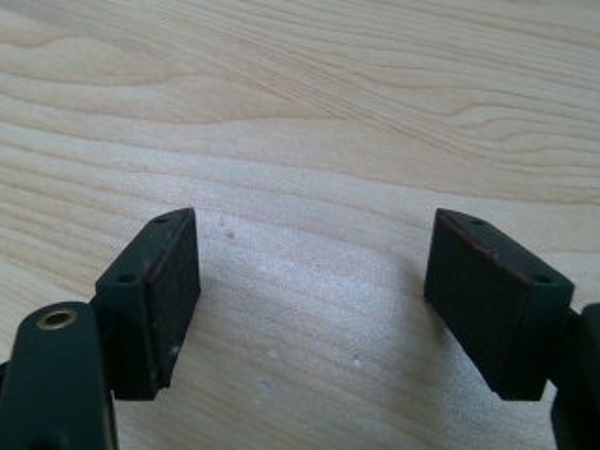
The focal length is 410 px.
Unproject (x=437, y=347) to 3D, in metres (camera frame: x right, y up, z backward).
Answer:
(0.035, -0.031, -0.104)

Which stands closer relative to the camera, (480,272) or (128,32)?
(480,272)

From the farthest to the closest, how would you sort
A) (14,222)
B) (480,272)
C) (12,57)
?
(12,57) > (14,222) > (480,272)

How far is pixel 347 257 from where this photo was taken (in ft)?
0.376

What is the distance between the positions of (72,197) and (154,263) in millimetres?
69

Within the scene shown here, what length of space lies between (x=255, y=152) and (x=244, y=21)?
6.7cm

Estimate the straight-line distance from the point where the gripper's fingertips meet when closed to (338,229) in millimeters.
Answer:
11

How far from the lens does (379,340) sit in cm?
10.4

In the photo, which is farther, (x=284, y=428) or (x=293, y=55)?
(x=293, y=55)

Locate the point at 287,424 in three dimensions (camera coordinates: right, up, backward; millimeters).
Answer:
(-3, -46, -93)

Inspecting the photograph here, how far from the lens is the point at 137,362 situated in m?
0.065

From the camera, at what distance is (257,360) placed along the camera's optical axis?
0.327 ft

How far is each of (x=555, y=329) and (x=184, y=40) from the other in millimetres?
152

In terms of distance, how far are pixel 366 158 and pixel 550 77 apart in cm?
8.1

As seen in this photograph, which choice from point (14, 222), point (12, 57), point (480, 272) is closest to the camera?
point (480, 272)

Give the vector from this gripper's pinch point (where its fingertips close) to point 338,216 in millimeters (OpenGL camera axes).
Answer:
(8, 9, -8)

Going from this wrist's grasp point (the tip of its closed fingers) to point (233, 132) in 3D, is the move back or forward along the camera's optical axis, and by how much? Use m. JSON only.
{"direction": "forward", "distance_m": 0.022}

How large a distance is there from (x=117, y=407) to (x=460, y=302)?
7.9 cm

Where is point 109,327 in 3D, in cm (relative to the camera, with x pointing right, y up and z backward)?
(-3.0, -1.6, -6.3)

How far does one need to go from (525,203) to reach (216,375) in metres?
0.103

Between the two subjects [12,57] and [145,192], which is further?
[12,57]

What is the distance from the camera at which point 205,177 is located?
12.6 centimetres

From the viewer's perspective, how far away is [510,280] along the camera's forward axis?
0.069 m

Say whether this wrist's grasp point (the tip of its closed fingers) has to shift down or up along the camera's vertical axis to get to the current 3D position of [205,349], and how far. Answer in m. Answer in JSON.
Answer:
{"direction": "down", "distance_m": 0.025}

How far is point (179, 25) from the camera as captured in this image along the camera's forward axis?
16.0cm

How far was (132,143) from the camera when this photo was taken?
13.1cm

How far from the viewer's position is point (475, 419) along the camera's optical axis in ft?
0.316
